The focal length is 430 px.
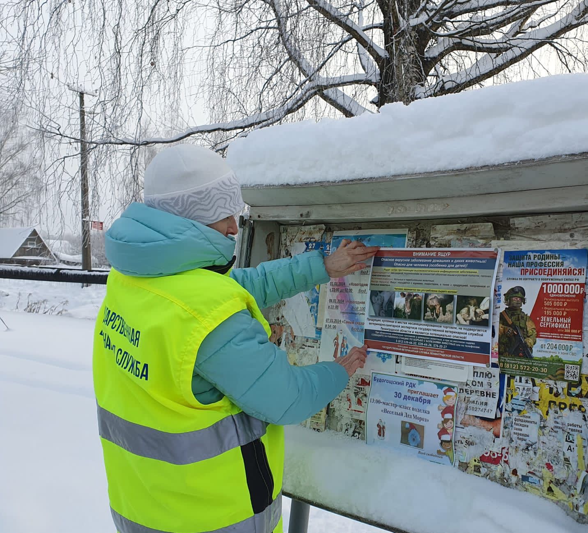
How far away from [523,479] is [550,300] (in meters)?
0.46

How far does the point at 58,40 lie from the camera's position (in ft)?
10.9

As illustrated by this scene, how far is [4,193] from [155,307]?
50.9ft

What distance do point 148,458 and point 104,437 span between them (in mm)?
194

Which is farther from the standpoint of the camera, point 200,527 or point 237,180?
point 237,180

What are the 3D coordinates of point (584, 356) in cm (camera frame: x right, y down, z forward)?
(71, 22, 104)

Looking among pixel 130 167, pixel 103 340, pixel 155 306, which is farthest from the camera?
pixel 130 167

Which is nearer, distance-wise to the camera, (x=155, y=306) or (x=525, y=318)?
(x=155, y=306)

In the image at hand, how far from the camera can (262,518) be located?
3.23 ft

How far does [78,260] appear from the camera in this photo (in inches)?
746

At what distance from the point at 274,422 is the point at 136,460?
32cm

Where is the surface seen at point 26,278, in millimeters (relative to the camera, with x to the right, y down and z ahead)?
(-3075, 135, 4934)

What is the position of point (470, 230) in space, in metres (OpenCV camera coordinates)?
(0.50, -0.10, 1.21)

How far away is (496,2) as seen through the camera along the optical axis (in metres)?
2.85

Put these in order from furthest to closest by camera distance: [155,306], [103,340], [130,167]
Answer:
1. [130,167]
2. [103,340]
3. [155,306]

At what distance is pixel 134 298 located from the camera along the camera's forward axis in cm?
97

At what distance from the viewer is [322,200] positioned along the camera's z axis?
4.31 ft

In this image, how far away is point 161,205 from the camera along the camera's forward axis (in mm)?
1036

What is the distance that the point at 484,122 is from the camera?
0.94 metres

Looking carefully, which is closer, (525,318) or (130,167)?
(525,318)

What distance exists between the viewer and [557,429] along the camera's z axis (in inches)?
41.7

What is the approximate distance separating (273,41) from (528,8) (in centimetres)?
177

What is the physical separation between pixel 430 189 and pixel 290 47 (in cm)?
247
